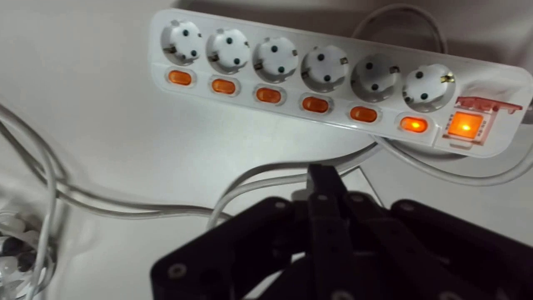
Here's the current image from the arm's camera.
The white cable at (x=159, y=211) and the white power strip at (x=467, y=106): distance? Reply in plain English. The straight-line distance between the white cable at (x=159, y=211) and the white power strip at (x=467, y=106) is 33.9 centimetres.
